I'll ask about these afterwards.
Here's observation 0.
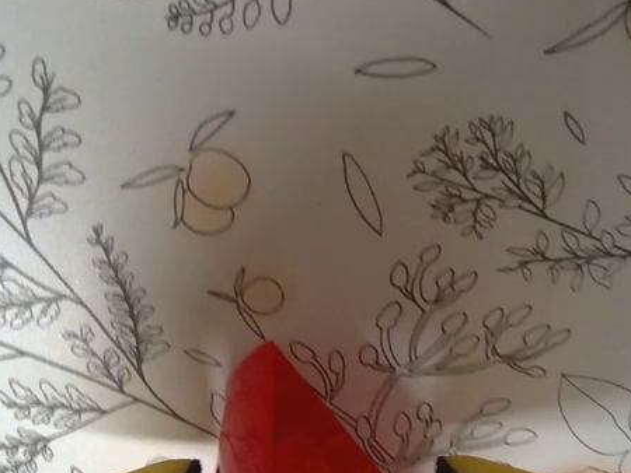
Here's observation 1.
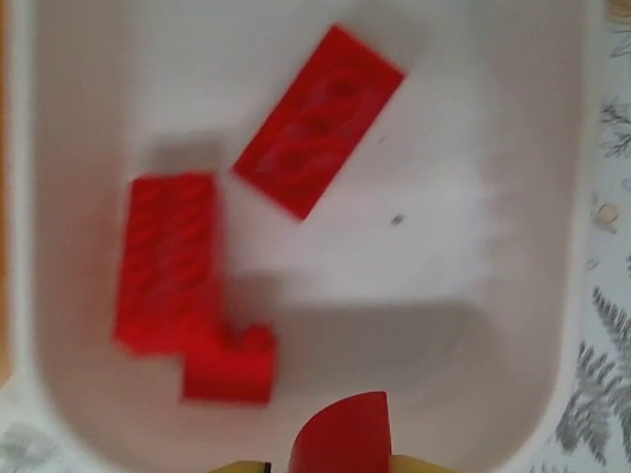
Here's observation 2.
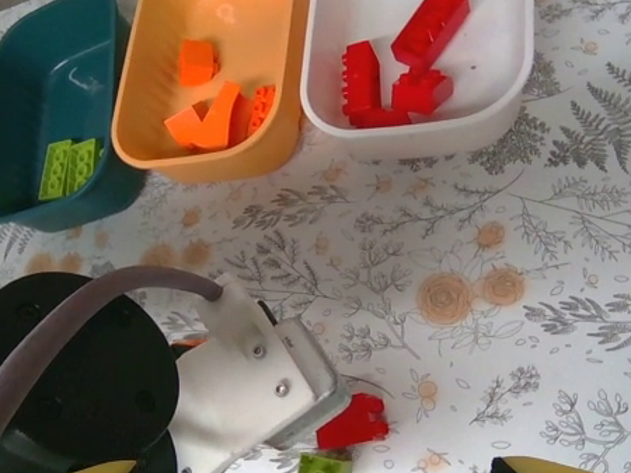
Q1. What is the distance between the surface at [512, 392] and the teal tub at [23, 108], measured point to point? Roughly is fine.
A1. About 566 millimetres, straight-line.

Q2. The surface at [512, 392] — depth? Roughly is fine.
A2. About 352 millimetres.

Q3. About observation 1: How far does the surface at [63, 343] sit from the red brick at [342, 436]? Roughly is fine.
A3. That's roughly 118 millimetres.

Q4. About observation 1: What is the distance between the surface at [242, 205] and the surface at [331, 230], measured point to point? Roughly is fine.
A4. About 36 millimetres apart.

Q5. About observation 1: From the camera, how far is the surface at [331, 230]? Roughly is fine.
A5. It's about 217 millimetres away.

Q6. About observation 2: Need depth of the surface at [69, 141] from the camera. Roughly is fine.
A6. The surface at [69, 141] sits about 573 millimetres away.

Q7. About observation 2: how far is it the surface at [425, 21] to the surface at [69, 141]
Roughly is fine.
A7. It comes to 373 millimetres.

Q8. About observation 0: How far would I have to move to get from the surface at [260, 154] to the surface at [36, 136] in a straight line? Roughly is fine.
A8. Somewhere around 32 millimetres.

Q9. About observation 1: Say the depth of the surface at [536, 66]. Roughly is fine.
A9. It's 184 millimetres away.

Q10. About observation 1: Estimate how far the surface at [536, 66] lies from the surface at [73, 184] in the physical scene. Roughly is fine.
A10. About 156 millimetres, straight-line.

